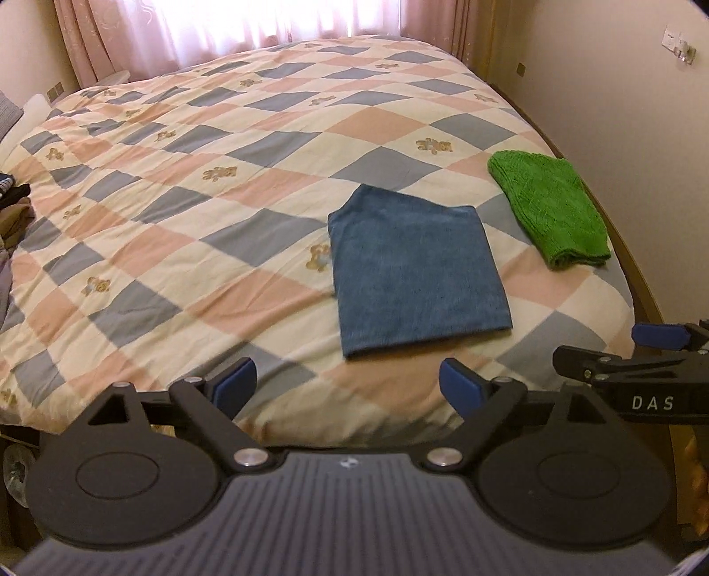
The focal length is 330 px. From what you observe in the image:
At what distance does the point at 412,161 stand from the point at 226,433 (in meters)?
0.661

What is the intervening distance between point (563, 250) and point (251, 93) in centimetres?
96.7

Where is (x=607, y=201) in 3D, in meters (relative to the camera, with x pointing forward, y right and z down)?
(1.194, 1.235, -0.398)

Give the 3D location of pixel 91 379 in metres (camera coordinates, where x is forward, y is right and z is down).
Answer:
(0.410, -0.431, 0.158)

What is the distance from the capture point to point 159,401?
0.081m

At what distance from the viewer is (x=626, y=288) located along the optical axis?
49.7 centimetres

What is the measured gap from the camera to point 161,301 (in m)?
0.485

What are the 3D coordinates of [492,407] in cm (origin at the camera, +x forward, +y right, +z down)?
(7.8, 3.8, 3.3)

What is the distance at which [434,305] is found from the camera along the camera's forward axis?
0.435 m

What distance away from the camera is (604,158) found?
114.2 cm

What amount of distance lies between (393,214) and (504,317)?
0.228 meters

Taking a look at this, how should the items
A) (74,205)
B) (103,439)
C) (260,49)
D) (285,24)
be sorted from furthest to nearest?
(285,24), (260,49), (74,205), (103,439)

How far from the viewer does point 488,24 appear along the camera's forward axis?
1.400m

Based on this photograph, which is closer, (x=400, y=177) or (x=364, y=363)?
(x=364, y=363)

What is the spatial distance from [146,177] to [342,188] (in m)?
0.521

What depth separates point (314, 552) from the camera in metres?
0.037

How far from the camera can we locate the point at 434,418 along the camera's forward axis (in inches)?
16.92

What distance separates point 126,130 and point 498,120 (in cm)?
115.6

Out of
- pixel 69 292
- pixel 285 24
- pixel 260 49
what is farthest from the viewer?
pixel 285 24

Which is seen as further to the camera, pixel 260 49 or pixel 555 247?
pixel 260 49

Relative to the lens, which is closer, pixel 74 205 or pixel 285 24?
pixel 74 205

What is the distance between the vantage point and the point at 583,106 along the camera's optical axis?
1159 millimetres

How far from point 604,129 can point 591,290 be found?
1.231m
